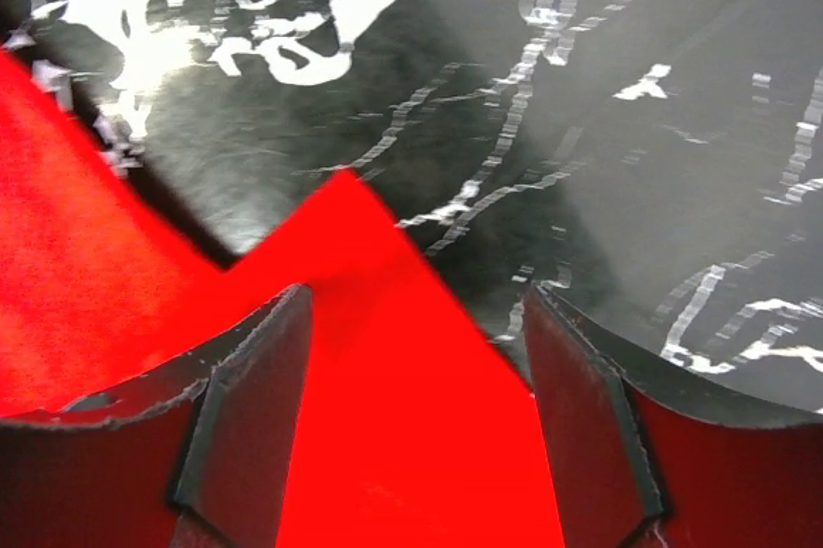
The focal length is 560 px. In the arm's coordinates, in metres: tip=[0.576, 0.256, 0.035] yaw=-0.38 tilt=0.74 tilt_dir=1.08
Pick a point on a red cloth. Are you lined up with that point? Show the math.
Red cloth: at (419, 460)
Spot straight below the gripper: (411, 283)
Gap right in the picture: about 0.001 m
Gap up in the picture: about -0.058 m
Picture right, in the arm's axes = (cos(yaw), sin(yaw)) = (cos(-0.38), sin(-0.38)) = (0.929, -0.371)
Picture up, in the arm's axes = (-sin(yaw), cos(yaw)) = (0.371, 0.929)
Move = gap right * picture right + gap up * picture up = 0.001 * (0.929, -0.371) + (-0.058) * (0.371, 0.929) = (-0.021, -0.054) m
New position = tip + move = (0.576, 0.256) + (-0.021, -0.054) = (0.555, 0.202) m
Length of the move = sqrt((-0.021)^2 + (-0.054)^2) = 0.058 m
Lined up (within 0.02 m)? 0.058 >= 0.02, so no
